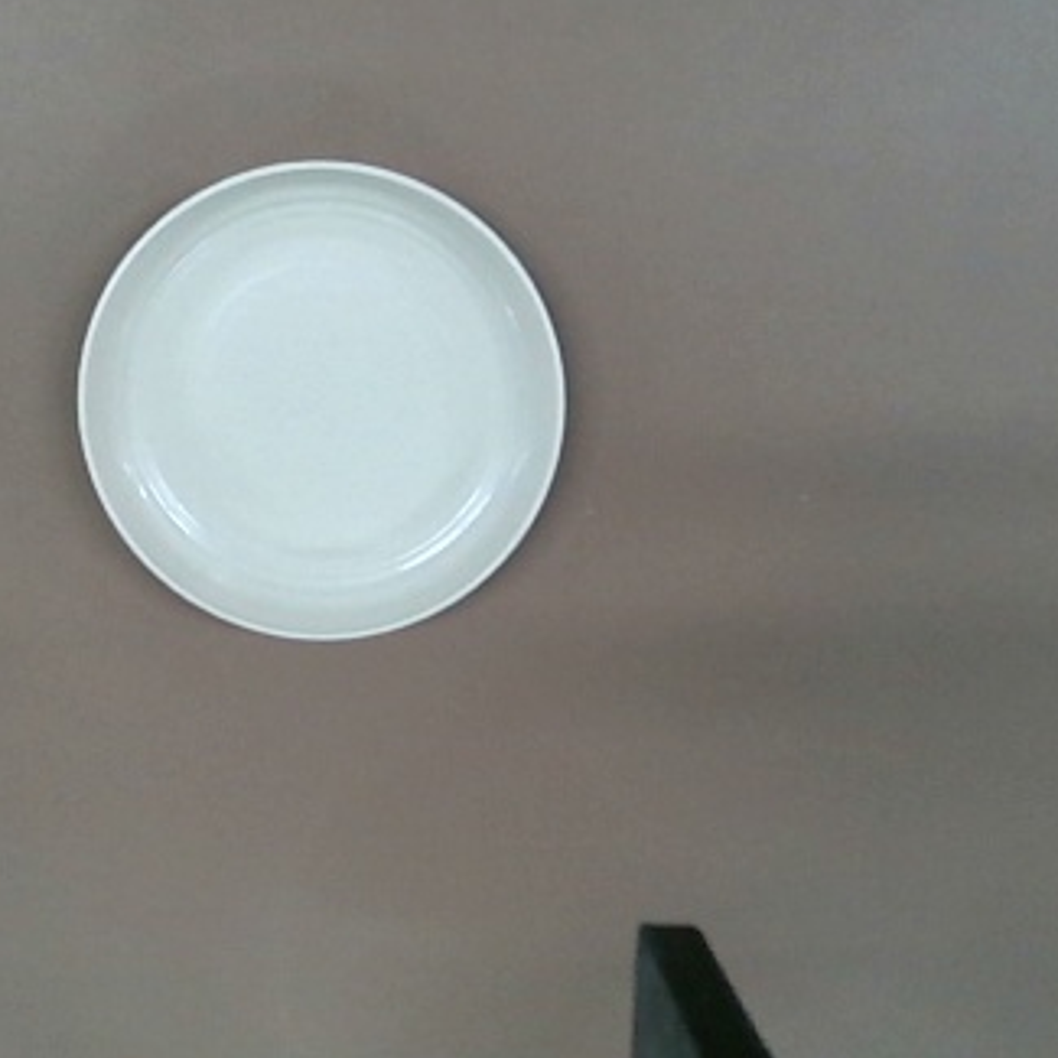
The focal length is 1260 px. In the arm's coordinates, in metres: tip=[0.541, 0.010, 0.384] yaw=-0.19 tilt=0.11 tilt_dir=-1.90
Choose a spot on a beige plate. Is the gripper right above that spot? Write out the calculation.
Beige plate: at (323, 402)
Going straight down, the gripper lands at: (337, 434)
Offset right in the image ≈ -0.006 m
Offset up in the image ≈ 0.014 m
Image right, in the arm's axes = (cos(yaw), sin(yaw)) = (cos(-0.19), sin(-0.19)) = (0.982, -0.189)
Image up, in the arm's axes = (-sin(yaw), cos(yaw)) = (0.189, 0.982)
Move = offset right · image right + offset up · image up = -0.006 · (0.982, -0.189) + 0.014 · (0.189, 0.982) = (-0.003, 0.015) m
Goal = tip + move = (0.541, 0.010) + (-0.003, 0.015) = (0.538, 0.025) m
Length of the move = √((-0.003)² + 0.015²) = 0.015 m
Lined up (within 0.02 m)? 0.015 < 0.02, so yes
